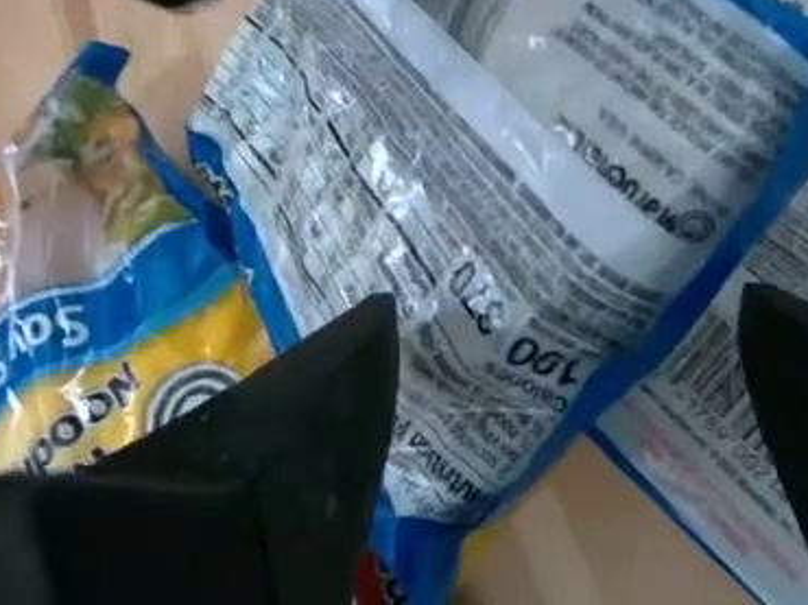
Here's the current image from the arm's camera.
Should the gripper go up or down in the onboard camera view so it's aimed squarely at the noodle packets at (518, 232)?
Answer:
up
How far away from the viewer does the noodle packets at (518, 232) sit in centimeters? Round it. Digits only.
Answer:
10
